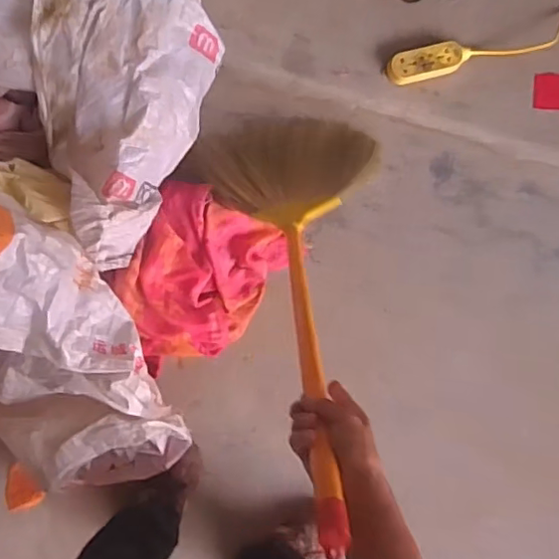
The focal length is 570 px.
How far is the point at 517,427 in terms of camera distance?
4.117 ft

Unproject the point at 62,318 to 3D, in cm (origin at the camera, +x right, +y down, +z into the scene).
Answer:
(-29.7, 5.1, 79.6)

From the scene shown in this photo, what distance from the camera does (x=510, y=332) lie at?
126.3 cm

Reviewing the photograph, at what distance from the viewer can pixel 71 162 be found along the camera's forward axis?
0.991 m

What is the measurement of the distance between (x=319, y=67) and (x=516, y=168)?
483mm

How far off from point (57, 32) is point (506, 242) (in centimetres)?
97.6

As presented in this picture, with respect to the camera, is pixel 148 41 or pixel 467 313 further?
pixel 467 313

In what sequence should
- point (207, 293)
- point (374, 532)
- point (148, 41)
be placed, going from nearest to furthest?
point (374, 532), point (148, 41), point (207, 293)

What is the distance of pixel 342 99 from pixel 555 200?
515 mm

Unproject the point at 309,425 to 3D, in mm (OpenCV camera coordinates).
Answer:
(30, 138, 560)

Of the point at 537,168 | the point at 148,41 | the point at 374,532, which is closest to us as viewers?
the point at 374,532

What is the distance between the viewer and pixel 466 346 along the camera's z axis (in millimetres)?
1272

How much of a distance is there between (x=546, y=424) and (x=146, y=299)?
2.897 feet

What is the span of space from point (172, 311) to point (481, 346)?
684mm

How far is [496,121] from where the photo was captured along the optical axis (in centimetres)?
119.0

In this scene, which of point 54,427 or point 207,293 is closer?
point 54,427

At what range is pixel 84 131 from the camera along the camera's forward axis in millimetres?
958

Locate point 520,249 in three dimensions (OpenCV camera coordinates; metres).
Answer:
(0.533, -0.071, 1.243)

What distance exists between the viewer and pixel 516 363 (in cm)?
126.3

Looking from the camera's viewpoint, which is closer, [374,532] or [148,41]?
[374,532]

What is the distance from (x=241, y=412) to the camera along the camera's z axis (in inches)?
44.66

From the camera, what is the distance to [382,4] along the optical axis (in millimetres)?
1134

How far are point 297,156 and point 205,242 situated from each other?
0.837ft
